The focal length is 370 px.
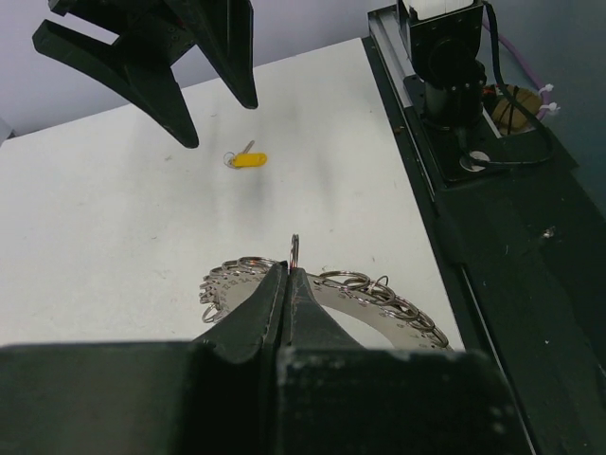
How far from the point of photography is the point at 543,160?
1.236 ft

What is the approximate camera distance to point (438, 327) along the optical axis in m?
0.313

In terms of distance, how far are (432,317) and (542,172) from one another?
0.195 metres

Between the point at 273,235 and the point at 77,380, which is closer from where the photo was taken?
the point at 77,380

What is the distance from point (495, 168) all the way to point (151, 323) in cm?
39.5

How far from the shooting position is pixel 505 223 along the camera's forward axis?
35.5 cm

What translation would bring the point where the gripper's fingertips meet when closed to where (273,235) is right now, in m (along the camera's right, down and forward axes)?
(-0.026, -0.013, 0.267)

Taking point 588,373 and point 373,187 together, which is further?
point 373,187

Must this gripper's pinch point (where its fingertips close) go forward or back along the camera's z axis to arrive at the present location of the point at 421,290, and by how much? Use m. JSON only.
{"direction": "forward", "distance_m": 0.189}

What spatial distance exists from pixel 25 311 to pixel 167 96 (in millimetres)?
340

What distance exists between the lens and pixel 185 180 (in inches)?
20.06

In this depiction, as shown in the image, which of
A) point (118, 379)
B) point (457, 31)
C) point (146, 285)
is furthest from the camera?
point (146, 285)

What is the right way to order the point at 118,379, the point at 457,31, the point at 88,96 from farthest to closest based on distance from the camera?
the point at 88,96, the point at 457,31, the point at 118,379

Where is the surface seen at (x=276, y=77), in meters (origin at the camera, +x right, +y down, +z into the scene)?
(-0.039, -0.249, 0.599)

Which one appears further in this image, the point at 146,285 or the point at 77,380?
the point at 146,285

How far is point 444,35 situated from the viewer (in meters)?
0.331

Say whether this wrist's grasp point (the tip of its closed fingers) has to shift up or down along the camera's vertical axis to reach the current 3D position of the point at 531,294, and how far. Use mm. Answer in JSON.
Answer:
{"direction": "down", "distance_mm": 36}

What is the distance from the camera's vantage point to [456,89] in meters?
0.374

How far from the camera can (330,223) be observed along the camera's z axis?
40.7 cm

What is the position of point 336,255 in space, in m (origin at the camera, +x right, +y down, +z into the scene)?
(0.036, 0.024, 0.382)

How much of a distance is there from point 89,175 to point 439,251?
52.1 centimetres

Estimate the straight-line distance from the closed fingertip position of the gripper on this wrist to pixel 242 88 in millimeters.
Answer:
163

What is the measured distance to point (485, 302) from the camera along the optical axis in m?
0.319

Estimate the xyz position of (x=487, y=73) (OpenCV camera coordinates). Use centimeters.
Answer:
(24.5, -20.8, 48.5)

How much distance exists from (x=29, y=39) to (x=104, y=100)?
142 millimetres

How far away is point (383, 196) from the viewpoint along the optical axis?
1.346ft

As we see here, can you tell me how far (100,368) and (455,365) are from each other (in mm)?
31
